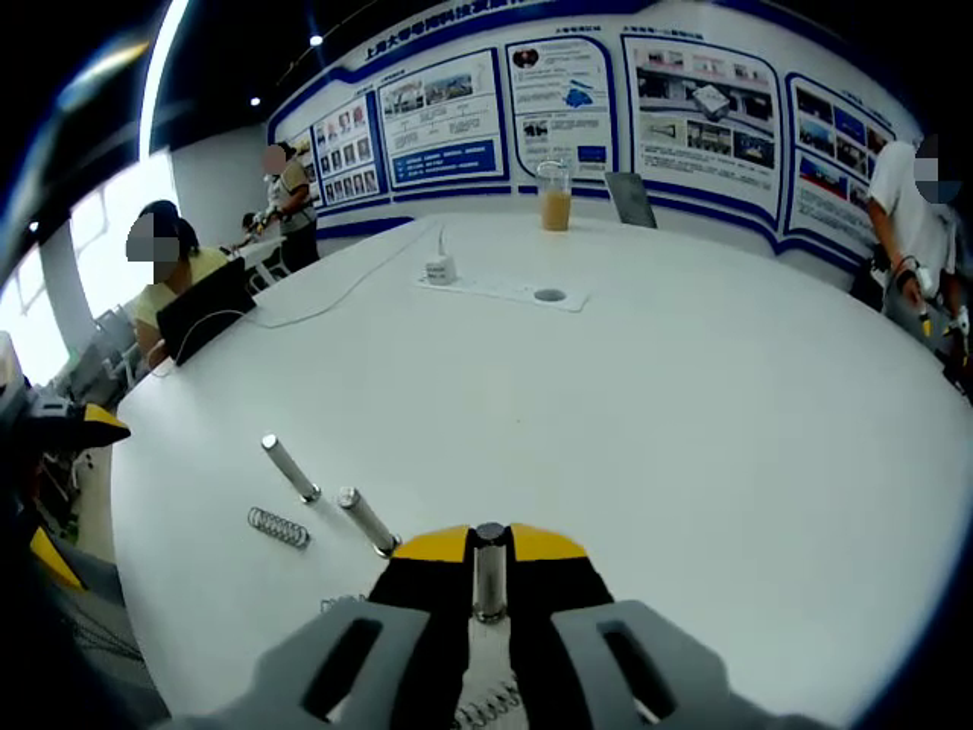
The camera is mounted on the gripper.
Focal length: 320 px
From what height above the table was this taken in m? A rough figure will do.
0.17 m.

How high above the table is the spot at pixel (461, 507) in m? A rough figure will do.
0.00 m.

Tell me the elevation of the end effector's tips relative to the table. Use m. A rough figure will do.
0.05 m.

